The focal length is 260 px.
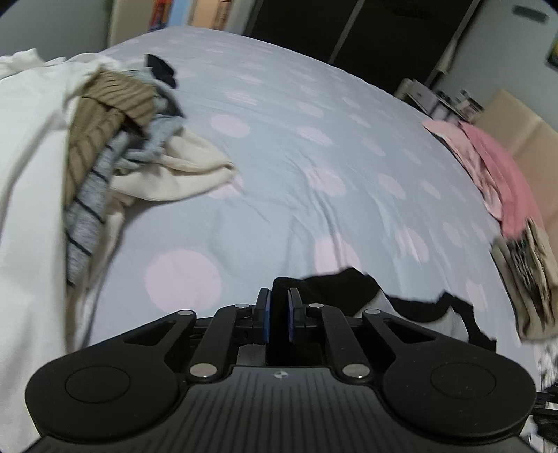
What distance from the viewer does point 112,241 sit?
20.0 centimetres

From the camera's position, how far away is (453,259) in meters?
0.427

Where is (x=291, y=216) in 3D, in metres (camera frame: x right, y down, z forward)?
(0.013, -0.021, 0.330)

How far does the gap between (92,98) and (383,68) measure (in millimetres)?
2422

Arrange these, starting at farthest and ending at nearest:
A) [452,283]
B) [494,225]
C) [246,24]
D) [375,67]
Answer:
[375,67], [246,24], [494,225], [452,283]

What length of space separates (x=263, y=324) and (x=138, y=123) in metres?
0.207

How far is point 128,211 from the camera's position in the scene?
24.4 centimetres

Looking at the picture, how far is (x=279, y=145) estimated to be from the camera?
0.428 m

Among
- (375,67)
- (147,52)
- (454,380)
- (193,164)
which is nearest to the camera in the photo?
(454,380)

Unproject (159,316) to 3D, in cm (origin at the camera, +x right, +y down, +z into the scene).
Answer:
(-10.4, 7.2, 19.8)

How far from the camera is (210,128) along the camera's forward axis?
15.54 inches

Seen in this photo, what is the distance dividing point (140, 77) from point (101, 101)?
136 millimetres

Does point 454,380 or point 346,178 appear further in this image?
point 346,178

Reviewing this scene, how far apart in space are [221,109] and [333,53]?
198.3cm

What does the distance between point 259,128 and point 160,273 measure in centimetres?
32.9

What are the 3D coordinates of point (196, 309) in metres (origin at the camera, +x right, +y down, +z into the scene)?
(-0.075, 0.068, 0.216)

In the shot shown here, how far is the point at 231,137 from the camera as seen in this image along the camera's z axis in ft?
1.301

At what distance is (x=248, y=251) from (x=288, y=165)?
0.184 m

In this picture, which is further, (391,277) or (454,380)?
(391,277)

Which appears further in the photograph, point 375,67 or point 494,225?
point 375,67

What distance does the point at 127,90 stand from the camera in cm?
19.3

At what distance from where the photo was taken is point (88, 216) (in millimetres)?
154

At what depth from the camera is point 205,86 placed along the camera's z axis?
0.499 m
